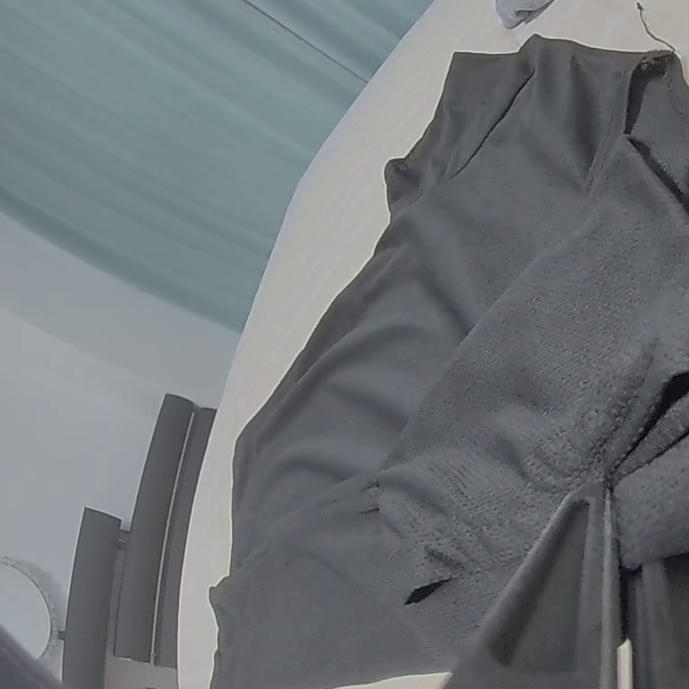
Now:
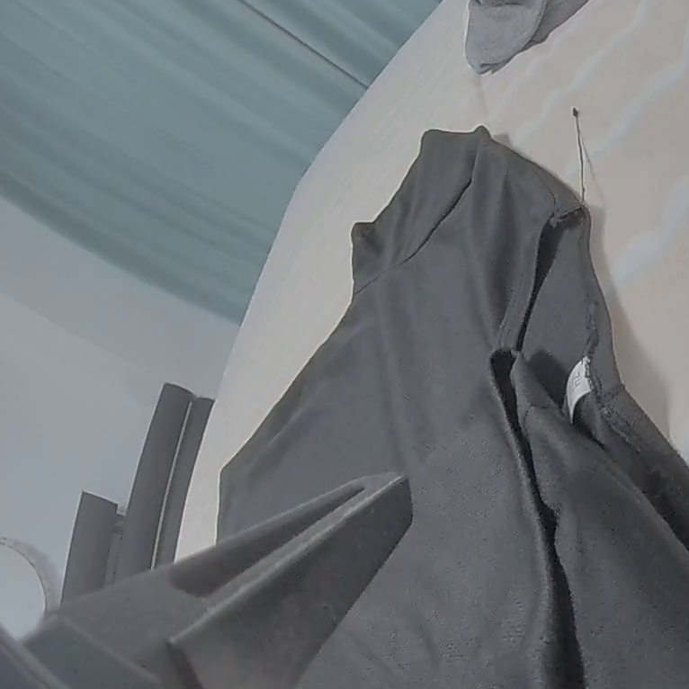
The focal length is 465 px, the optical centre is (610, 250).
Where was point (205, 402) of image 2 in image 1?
[208, 411]
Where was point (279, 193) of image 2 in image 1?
[280, 196]
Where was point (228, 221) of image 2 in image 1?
[228, 227]
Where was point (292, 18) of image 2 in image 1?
[291, 14]
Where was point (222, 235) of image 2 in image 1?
[223, 241]
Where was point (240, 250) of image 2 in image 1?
[242, 256]
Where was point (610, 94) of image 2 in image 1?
[688, 6]
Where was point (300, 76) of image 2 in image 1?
[300, 74]
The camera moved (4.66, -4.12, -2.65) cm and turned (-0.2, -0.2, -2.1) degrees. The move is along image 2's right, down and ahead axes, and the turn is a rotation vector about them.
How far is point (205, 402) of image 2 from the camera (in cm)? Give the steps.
Match in image 1: (208, 411)
Lens distortion: too large to triangulate
Estimated depth ≈ 173.8 cm
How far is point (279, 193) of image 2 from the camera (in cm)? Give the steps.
Match in image 1: (280, 196)
Lens distortion: too large to triangulate
Estimated depth ≈ 171.1 cm
